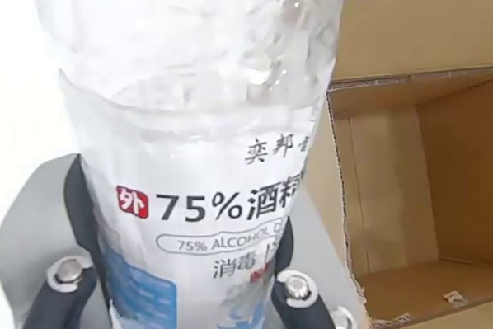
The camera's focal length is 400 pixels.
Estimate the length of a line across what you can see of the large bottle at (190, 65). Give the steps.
Physical span ≈ 5.3 cm
Opposite edges: (57, 42), (325, 89)
Span in the image = √((325 - 57)² + (89 - 42)²) = 272 px
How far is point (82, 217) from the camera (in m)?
0.107
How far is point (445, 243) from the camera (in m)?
0.540
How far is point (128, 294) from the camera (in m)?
0.108
